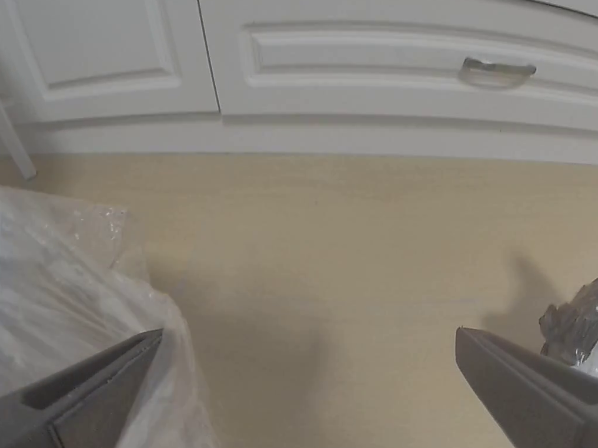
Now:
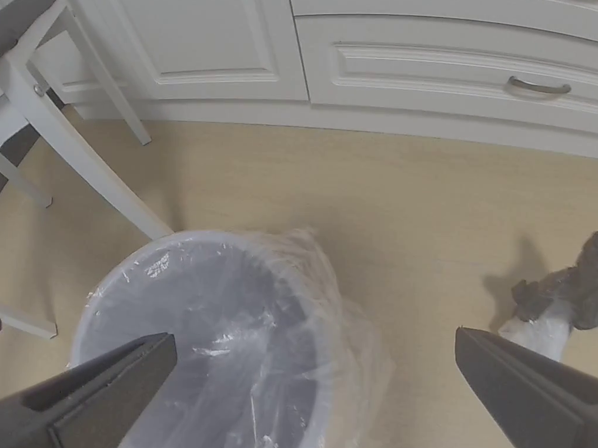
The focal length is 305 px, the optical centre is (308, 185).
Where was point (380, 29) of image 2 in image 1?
[302, 2]
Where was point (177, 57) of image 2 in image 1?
[66, 62]
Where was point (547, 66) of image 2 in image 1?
[505, 43]
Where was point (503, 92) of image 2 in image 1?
[457, 81]
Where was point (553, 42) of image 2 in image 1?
[508, 10]
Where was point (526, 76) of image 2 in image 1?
[483, 55]
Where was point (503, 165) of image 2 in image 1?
[466, 178]
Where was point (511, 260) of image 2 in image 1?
[509, 288]
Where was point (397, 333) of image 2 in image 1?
[363, 427]
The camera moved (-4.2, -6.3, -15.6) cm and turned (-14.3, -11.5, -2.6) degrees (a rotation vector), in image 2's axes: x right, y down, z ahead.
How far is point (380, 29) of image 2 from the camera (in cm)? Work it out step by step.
Same point in image 1: (302, 2)
Lens distortion: too large to triangulate
Depth: about 42.2 cm
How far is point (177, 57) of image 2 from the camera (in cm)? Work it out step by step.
Same point in image 1: (66, 62)
Lens distortion: too large to triangulate
Depth: about 55.8 cm
